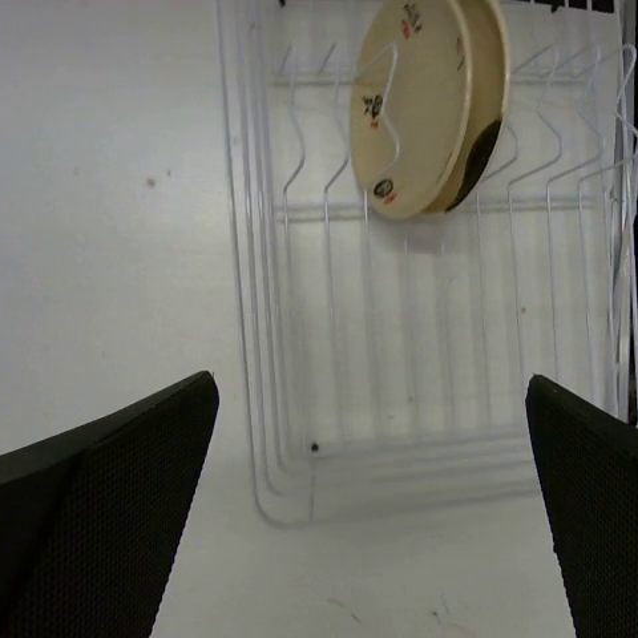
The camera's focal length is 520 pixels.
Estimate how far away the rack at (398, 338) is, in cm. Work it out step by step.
Real size: about 34.1 cm
Edge pixels: (237, 264), (631, 239)
Apparent size = sqrt((631 - 237)^2 + (264 - 239)^2) = 395 px
Depth = focal length * real size / apparent size = 520 * 34.1 / 395 = 44.9 cm
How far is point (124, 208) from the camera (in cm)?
40.4
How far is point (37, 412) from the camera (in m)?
0.399
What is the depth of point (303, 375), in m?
0.425
